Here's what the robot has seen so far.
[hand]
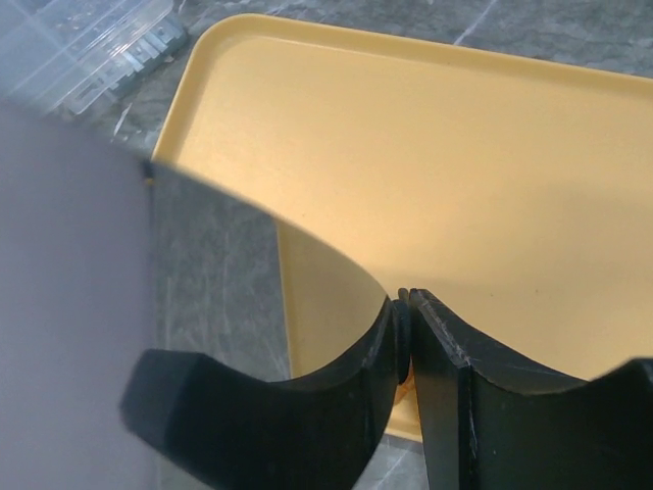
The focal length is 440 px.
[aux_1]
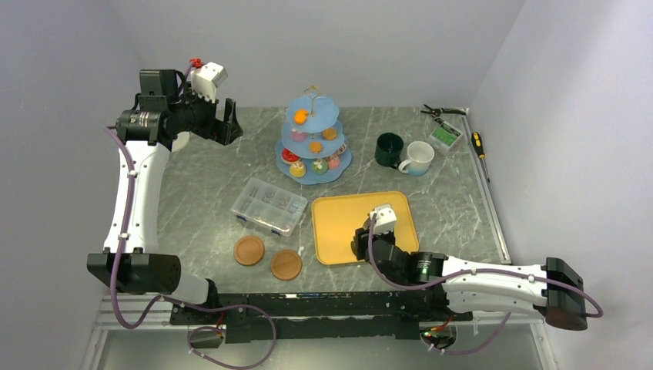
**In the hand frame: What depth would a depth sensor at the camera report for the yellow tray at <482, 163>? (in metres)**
The yellow tray at <482, 163> sits about 0.252 metres away.

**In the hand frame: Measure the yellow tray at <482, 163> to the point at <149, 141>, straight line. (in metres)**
roughly 0.204 metres

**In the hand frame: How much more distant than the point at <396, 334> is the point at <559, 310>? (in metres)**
0.111 metres more distance.

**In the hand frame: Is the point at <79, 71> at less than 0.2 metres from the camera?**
Nope

